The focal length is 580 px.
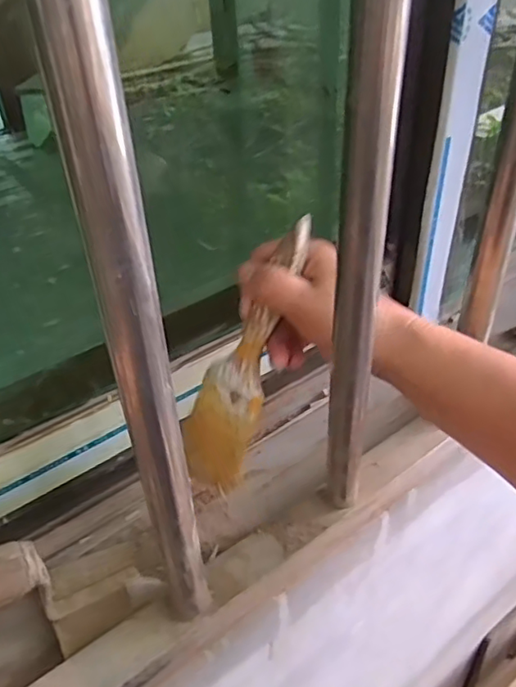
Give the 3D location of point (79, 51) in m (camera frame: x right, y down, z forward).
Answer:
(-0.047, -0.077, 0.154)

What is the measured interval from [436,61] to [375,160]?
0.753 feet

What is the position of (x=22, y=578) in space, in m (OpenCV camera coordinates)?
(-0.128, 0.128, 0.313)

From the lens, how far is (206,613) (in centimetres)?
33.2

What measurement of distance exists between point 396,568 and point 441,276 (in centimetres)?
26.3

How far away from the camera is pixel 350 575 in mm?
437

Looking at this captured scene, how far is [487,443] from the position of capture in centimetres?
33.3

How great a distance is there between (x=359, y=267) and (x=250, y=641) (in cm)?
26.3

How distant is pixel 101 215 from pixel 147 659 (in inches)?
10.02

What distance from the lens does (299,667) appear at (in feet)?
1.543

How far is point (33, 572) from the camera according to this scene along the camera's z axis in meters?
0.318

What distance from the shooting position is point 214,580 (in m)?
0.349

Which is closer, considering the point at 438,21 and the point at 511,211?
the point at 511,211

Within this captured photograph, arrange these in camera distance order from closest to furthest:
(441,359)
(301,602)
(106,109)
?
1. (106,109)
2. (441,359)
3. (301,602)

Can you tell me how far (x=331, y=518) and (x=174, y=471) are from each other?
0.159 m

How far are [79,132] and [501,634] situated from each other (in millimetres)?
1157

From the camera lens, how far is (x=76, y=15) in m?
0.149

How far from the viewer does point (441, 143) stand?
0.450 metres

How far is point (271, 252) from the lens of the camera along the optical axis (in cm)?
35.1

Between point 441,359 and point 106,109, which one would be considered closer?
point 106,109

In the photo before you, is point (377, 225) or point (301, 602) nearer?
point (377, 225)

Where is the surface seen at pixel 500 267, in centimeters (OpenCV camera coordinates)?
(14.9, -4.7, 36.0)

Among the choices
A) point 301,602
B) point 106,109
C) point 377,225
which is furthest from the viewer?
point 301,602
